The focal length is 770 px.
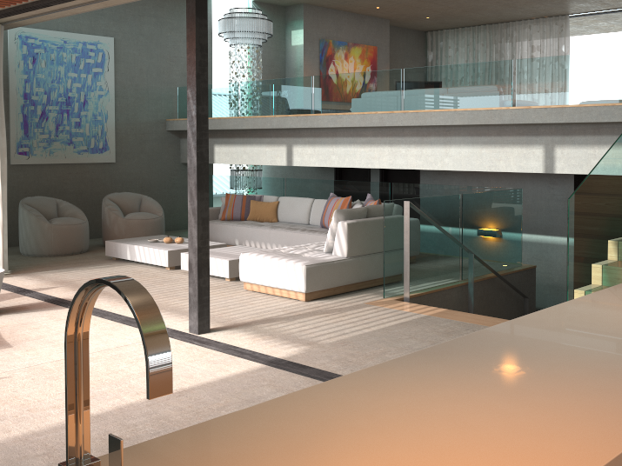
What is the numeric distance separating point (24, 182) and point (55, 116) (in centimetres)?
112

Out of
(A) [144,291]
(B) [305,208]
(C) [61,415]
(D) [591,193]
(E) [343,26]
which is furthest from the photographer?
(E) [343,26]

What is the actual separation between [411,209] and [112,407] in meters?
4.07

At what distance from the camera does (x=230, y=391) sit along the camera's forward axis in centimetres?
499

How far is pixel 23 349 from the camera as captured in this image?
19.9 ft

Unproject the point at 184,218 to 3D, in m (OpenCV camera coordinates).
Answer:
(-2.25, -0.27, 13.97)

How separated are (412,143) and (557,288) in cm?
290

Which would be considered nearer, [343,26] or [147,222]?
[147,222]

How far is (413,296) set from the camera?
787 cm

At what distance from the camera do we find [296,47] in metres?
15.1

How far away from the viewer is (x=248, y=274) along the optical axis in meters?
8.07

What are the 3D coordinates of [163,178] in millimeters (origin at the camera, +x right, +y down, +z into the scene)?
(-2562, -959, 13586)

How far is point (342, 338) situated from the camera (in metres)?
6.17

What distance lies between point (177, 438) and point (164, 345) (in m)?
0.67

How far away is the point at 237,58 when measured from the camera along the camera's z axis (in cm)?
1423

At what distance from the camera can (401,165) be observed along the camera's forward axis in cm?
1026

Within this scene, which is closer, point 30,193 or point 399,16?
point 30,193

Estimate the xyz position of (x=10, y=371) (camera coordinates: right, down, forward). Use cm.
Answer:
(-205, 94, 551)

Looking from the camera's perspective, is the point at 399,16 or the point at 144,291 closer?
the point at 144,291

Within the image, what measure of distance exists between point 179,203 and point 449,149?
231 inches

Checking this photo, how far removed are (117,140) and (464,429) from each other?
11.8 metres

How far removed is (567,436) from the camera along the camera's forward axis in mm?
1706

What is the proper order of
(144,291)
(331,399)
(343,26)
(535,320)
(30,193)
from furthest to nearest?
1. (343,26)
2. (30,193)
3. (535,320)
4. (331,399)
5. (144,291)
